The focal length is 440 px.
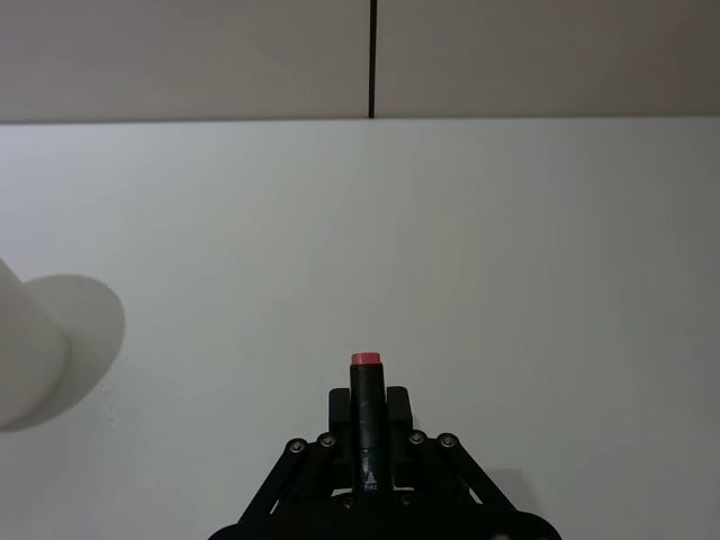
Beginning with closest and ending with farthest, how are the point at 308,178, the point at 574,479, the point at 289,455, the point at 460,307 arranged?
the point at 289,455 < the point at 574,479 < the point at 460,307 < the point at 308,178

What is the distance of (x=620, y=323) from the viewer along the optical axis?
0.290m

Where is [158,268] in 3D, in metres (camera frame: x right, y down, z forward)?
(-0.141, -0.001, 0.304)

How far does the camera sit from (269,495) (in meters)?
0.125

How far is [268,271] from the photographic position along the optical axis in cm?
30.6

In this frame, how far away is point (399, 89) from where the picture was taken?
0.391 m

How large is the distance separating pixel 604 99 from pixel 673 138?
0.067 m

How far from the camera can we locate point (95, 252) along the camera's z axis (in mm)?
310

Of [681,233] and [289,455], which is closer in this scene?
[289,455]

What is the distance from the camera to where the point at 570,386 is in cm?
26.8

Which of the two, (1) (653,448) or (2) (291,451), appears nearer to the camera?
(2) (291,451)

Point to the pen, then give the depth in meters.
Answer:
(367,416), 0.153 meters

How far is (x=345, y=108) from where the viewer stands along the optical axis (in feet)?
1.329

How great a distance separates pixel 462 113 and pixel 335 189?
0.517 feet

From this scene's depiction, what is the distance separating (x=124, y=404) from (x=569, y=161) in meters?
0.369

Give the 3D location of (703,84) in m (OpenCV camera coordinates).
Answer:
(0.301, -0.163, 0.385)

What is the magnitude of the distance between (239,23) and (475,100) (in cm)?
21.1

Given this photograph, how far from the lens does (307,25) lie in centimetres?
34.6
